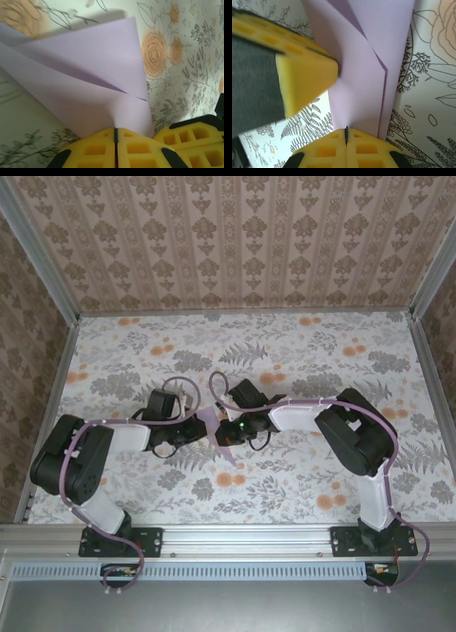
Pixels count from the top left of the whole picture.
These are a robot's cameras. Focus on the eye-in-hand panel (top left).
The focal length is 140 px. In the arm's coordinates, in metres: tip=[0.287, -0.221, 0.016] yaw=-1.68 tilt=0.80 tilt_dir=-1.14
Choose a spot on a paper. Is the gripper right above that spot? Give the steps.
Paper: pixel (91, 80)
Where the gripper would land: (112, 132)
Offset right in the picture ≈ -0.019 m
Offset up in the picture ≈ 0.037 m
Picture right, in the arm's axes = (cos(yaw), sin(yaw)) = (cos(-1.68), sin(-1.68)) = (-0.109, -0.994)
Picture up, in the arm's axes = (-sin(yaw), cos(yaw)) = (0.994, -0.109)
Move = offset right × picture right + offset up × picture up = -0.019 × (-0.109, -0.994) + 0.037 × (0.994, -0.109) = (0.039, 0.015) m
Goal = tip + move = (0.287, -0.221) + (0.039, 0.015) = (0.326, -0.206) m
Length of the move = √(0.039² + 0.015²) = 0.042 m
Lined up (within 0.02 m)? 0.042 ≥ 0.02, so no
